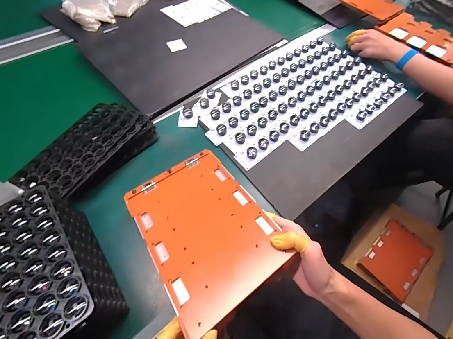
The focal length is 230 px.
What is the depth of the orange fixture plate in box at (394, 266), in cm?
86.8
